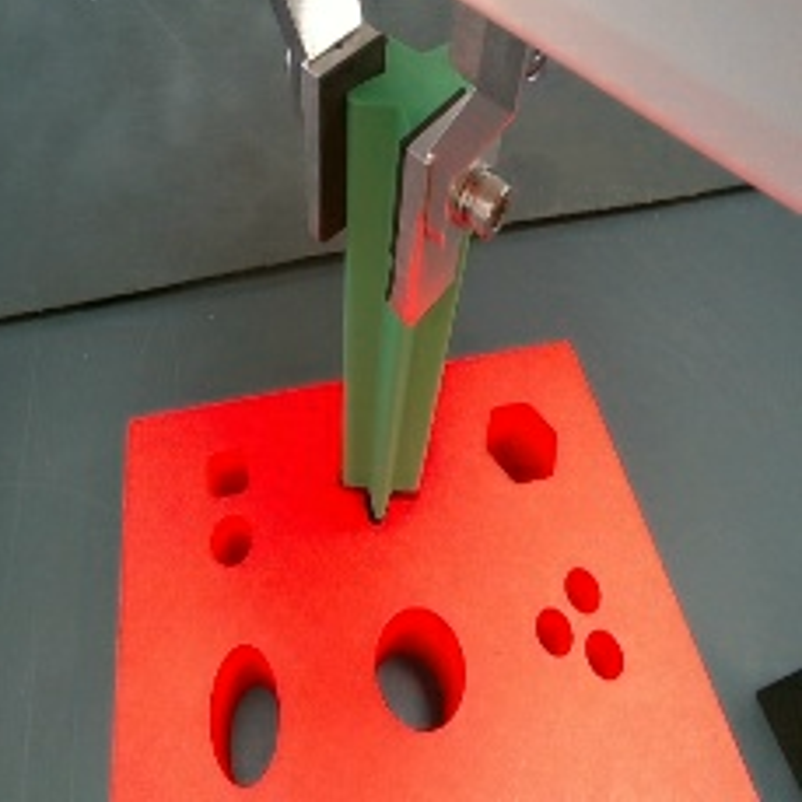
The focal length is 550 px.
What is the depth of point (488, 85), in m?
0.11
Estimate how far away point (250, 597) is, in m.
0.23
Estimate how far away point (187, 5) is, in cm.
34.0
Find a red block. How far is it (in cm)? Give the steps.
Pixel: (527, 572)
Endpoints: (124, 572), (663, 572)
Span in pixels = 663 - 124 = 539 px
Physical span ≈ 23.1 cm
Depth = focal length · physical span / span in pixels = 550 · 23.1 / 539 = 23.6 cm
